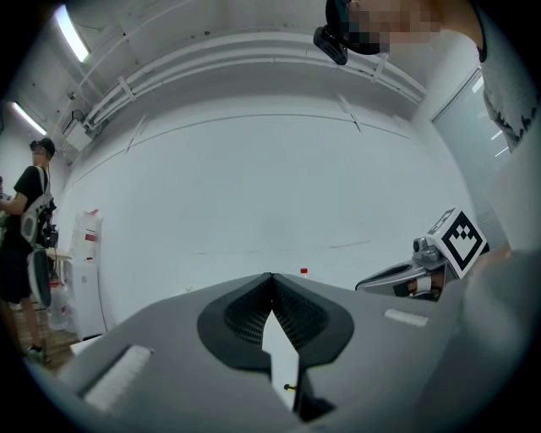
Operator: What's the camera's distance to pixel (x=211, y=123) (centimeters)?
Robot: 87.9 cm or so.
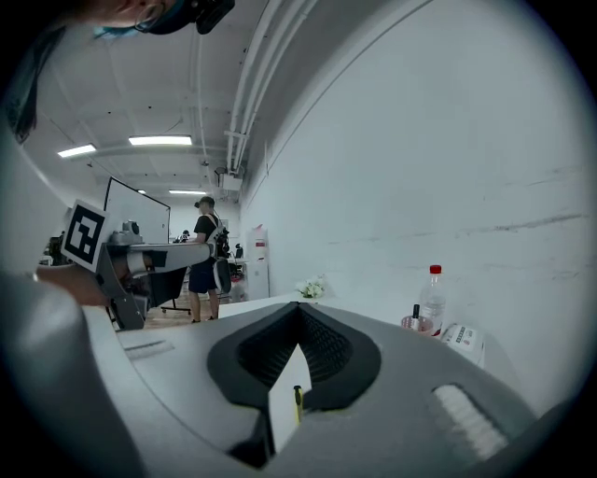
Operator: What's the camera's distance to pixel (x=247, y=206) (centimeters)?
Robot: 322.4 cm or so.
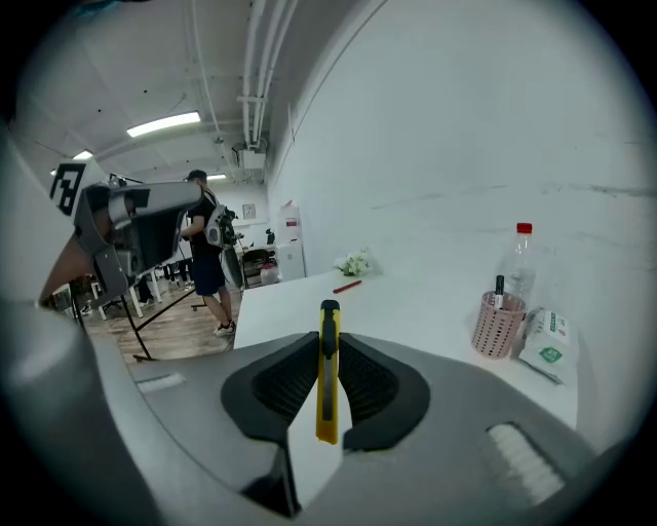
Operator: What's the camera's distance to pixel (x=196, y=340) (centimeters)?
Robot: 119.1 cm or so.
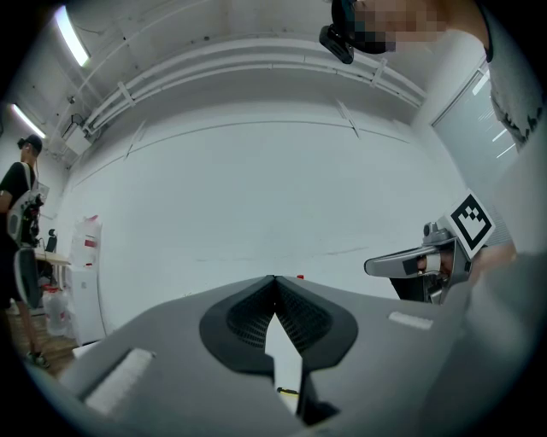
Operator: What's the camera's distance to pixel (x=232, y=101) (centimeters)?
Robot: 109.0 cm or so.
